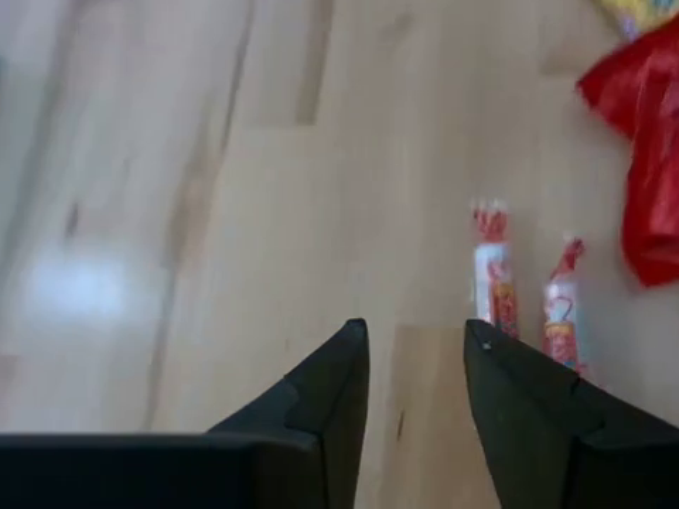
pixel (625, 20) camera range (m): 0.149
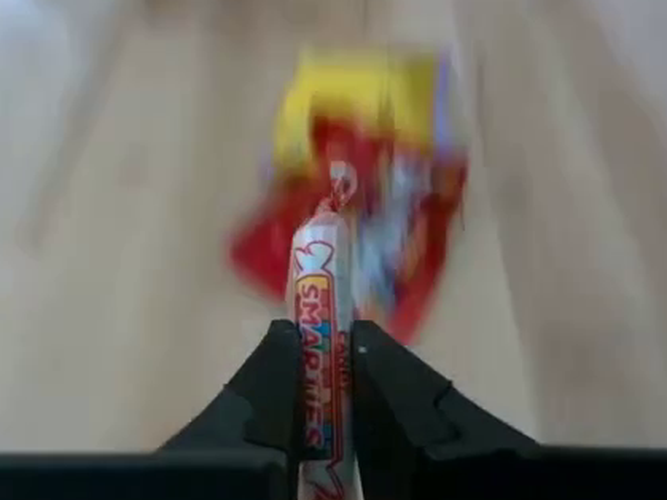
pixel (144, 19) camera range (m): 0.277
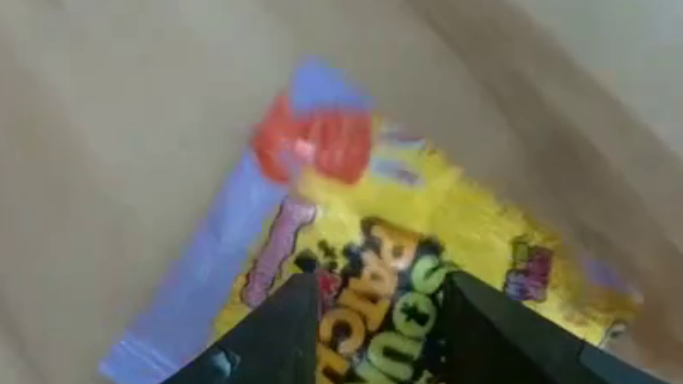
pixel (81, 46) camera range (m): 0.137
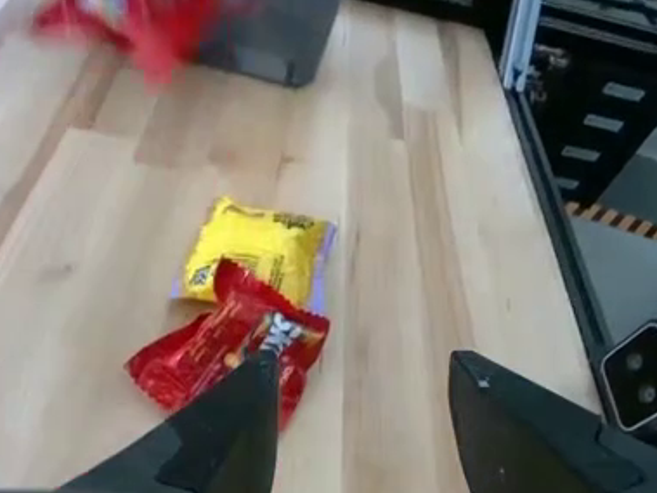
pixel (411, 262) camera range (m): 0.334
